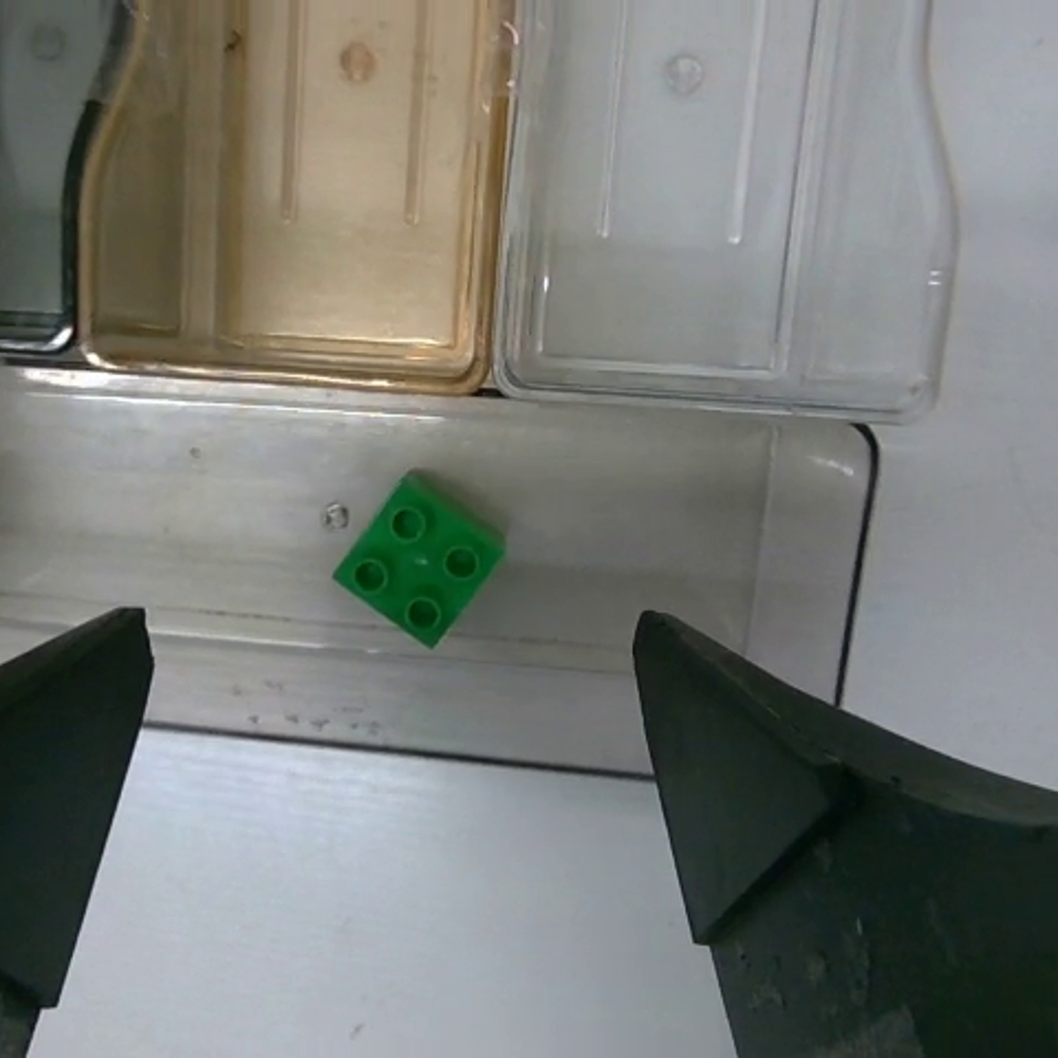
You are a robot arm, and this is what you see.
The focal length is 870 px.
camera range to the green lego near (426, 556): 0.212 meters
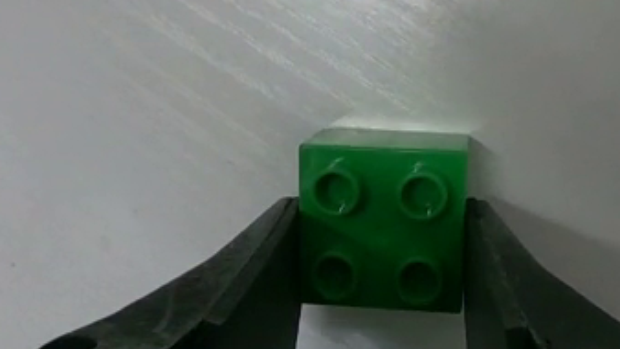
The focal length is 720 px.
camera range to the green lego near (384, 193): 0.136 meters
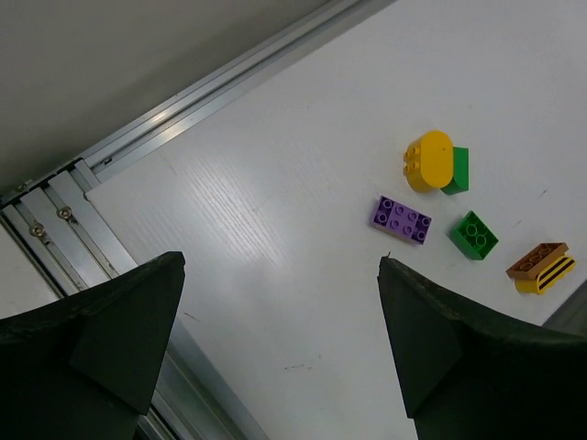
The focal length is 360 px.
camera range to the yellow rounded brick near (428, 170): 0.381 meters
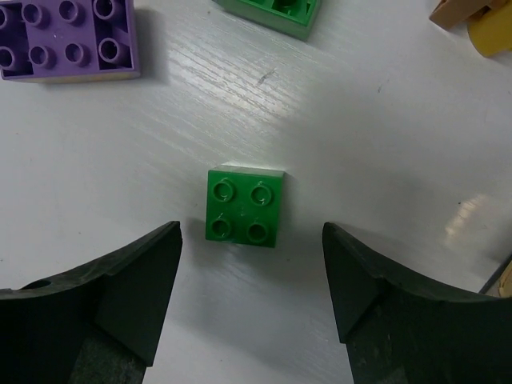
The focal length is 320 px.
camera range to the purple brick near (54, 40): 0.129 meters
